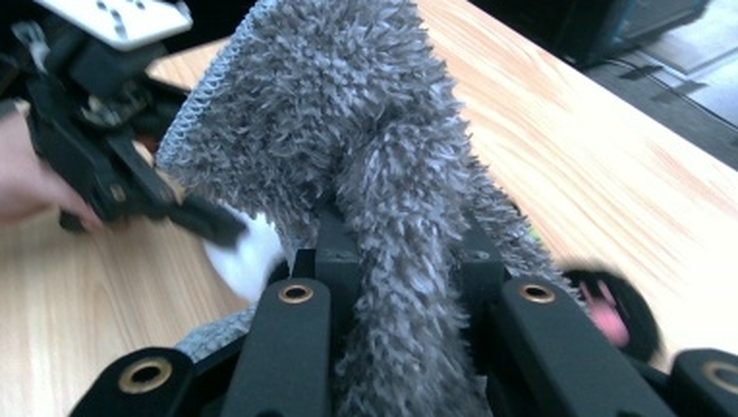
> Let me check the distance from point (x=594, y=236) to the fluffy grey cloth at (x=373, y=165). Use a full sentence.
Going straight from point (x=594, y=236) to the fluffy grey cloth at (x=373, y=165) covers 27.3 centimetres.
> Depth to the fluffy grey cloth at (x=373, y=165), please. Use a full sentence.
Seen from the camera, the fluffy grey cloth at (x=373, y=165) lies at a depth of 8.9 centimetres.
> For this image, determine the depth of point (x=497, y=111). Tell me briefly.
Along the camera's viewing axis, point (x=497, y=111) is 39.4 centimetres out.
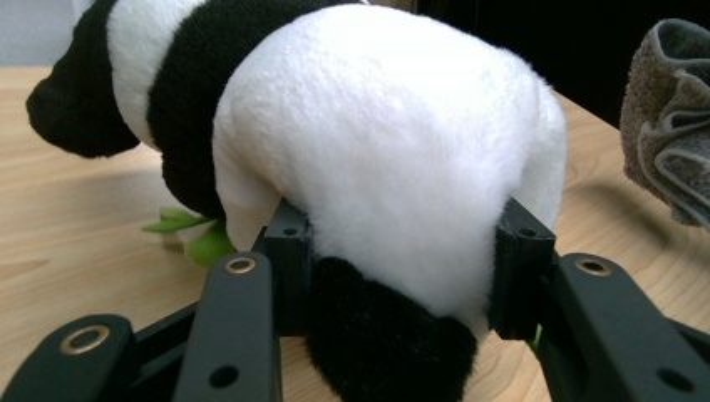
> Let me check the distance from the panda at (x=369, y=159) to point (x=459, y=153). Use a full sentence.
Going straight from the panda at (x=369, y=159) to point (x=459, y=153) covers 1.9 centimetres.
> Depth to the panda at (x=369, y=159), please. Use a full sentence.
Seen from the camera, the panda at (x=369, y=159) lies at a depth of 7.8 centimetres.
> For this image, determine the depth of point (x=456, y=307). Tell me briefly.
Along the camera's viewing axis, point (x=456, y=307) is 8.1 centimetres out.
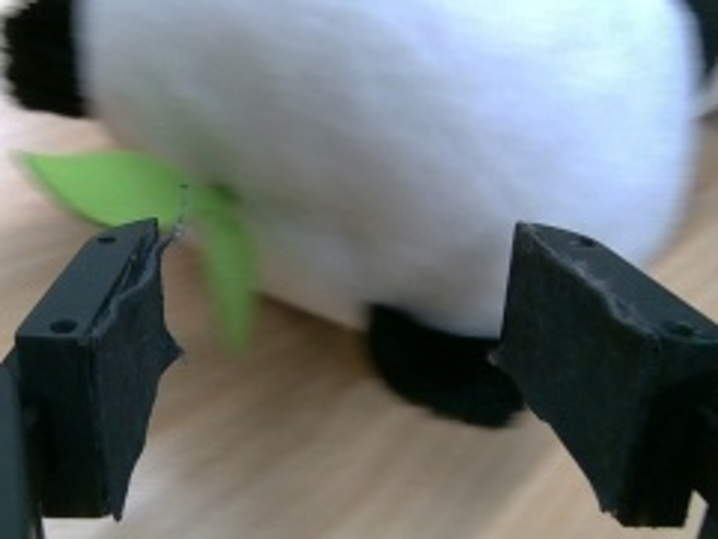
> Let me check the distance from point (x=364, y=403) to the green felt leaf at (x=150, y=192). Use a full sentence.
Going straight from point (x=364, y=403) to the green felt leaf at (x=150, y=192) covers 7.6 centimetres.
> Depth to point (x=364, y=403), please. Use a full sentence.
Seen from the camera, point (x=364, y=403) lies at a depth of 16.6 centimetres.
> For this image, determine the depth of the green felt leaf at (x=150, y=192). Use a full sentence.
Along the camera's viewing axis, the green felt leaf at (x=150, y=192) is 12.9 centimetres out.
